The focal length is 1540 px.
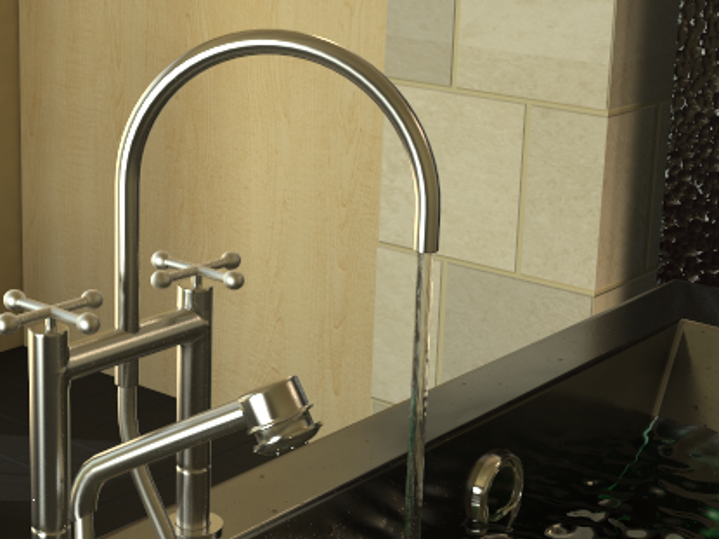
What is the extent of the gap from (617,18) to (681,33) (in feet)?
0.37

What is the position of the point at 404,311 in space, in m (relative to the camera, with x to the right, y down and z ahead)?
(0.08, 0.08, 2.86)

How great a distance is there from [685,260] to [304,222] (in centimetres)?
112

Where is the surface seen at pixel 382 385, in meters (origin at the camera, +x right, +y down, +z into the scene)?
(0.04, 0.22, 2.93)

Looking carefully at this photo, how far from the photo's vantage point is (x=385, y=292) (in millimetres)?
2878

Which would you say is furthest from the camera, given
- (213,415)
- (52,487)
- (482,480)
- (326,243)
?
(326,243)

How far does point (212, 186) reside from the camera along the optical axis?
3554 millimetres

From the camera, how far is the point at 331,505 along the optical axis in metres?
1.46

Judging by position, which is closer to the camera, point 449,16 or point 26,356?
point 449,16

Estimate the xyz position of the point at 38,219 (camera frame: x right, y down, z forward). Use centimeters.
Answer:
(-82, -13, 396)

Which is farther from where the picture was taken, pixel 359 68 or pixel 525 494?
pixel 525 494

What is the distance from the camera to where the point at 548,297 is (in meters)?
2.66

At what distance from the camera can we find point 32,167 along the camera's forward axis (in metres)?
3.93

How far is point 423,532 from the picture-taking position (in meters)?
1.61

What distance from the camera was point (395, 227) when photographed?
9.29 feet

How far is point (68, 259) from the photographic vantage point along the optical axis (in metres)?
3.91

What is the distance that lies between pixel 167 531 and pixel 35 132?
276 centimetres

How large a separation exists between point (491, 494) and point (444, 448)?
0.11 metres

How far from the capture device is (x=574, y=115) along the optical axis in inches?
101

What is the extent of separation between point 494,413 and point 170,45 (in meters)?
2.07

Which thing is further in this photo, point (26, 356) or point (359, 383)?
point (26, 356)

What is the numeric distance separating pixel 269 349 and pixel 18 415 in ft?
2.03

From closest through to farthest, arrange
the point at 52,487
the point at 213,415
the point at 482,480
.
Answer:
the point at 213,415 → the point at 52,487 → the point at 482,480
